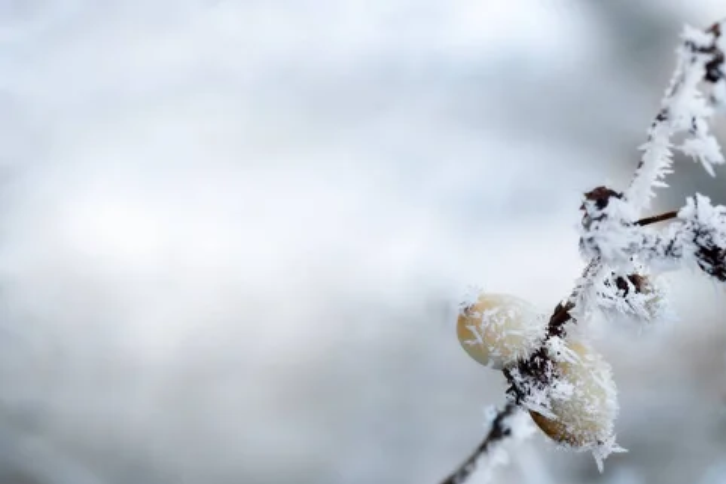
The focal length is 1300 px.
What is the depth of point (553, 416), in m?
0.122
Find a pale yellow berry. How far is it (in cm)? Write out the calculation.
Pixel: (580, 398)
Edge pixels: (577, 343), (582, 448)
Size in pixels = sqrt((582 - 577)**2 + (448 - 343)**2) = 105 px
True size ~ 1.0 cm
Distance from the camera = focal length * true size / size in pixels = 1300 * 1.0 / 105 = 12.4 cm
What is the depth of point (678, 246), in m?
0.112
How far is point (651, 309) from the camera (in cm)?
12.2
